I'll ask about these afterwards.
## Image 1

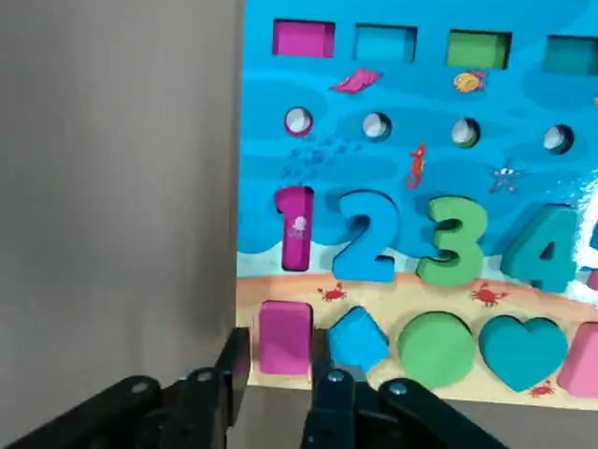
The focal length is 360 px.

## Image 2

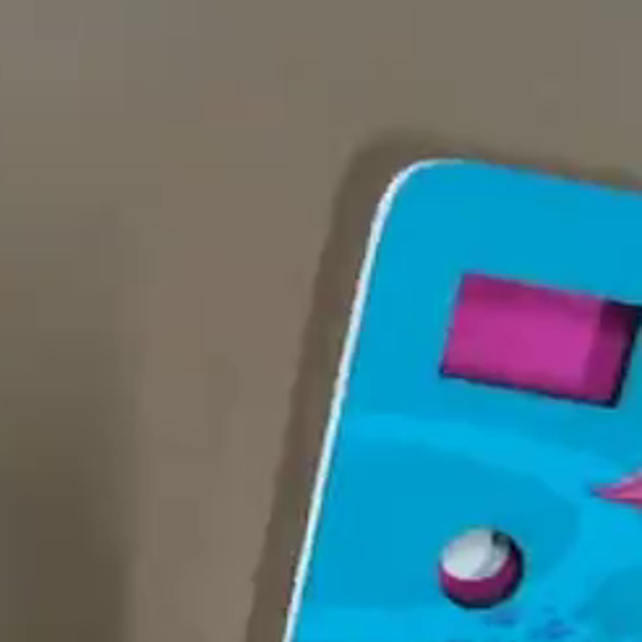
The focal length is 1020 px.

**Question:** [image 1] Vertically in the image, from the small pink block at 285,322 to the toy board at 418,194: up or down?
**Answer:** up

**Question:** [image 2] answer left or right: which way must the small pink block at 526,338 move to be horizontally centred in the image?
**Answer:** left

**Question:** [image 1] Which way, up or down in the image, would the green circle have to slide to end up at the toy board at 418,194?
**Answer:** up

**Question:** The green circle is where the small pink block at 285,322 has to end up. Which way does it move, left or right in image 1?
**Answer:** right

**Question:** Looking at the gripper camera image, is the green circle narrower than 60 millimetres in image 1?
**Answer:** yes

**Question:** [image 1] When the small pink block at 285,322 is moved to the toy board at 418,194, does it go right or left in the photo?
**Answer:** right

